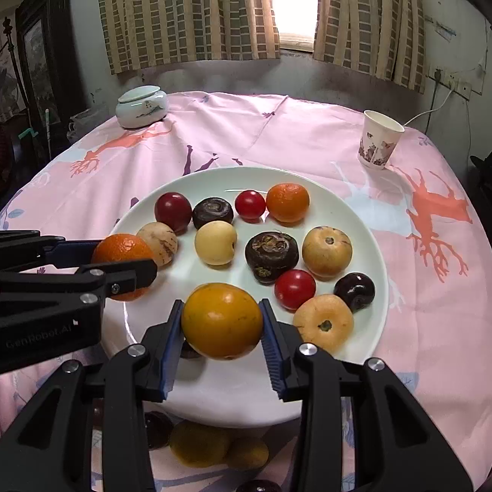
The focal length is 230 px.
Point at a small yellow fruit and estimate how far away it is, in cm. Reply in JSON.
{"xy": [217, 238], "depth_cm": 19.4}
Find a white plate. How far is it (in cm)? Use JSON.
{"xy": [233, 393], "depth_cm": 14.0}
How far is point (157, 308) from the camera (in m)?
0.190
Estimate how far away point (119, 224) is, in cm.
21.8
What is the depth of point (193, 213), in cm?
23.1
